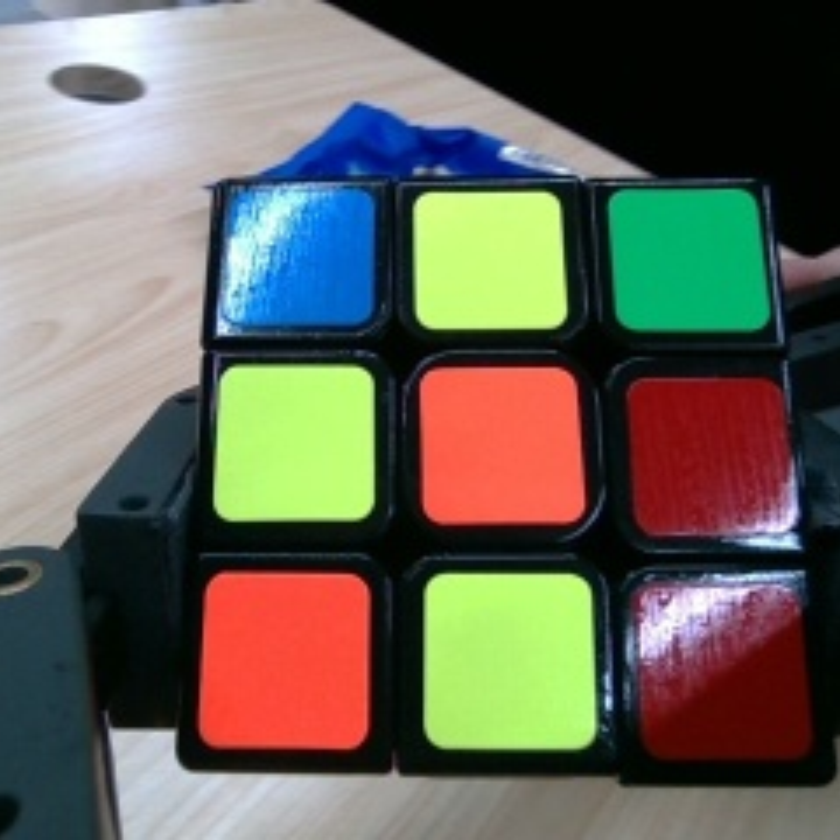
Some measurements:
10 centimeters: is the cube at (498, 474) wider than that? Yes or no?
no

